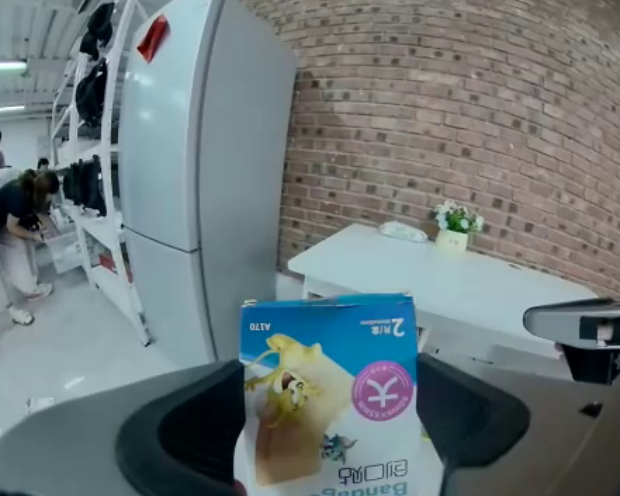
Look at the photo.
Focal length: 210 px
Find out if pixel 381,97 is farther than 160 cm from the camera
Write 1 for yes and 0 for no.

0

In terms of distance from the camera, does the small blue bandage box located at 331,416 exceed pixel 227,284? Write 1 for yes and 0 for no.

0

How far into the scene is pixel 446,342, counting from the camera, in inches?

30.7 in.

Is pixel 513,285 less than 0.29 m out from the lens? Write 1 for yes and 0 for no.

0

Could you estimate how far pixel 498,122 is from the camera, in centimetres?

61.1 cm.

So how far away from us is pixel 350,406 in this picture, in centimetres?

7.5 cm.

